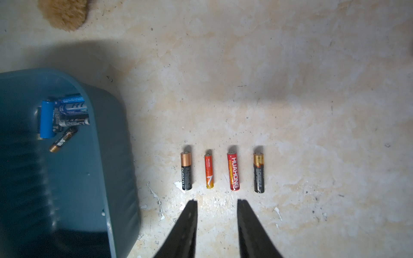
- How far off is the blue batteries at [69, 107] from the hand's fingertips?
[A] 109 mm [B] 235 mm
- B
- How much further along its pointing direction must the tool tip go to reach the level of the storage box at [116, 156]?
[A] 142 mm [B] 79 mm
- B
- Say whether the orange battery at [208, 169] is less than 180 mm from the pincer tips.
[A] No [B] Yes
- B
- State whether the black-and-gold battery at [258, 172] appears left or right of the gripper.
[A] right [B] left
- A
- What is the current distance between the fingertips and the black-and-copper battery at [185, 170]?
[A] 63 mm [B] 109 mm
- B
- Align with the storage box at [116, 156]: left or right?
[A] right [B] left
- B
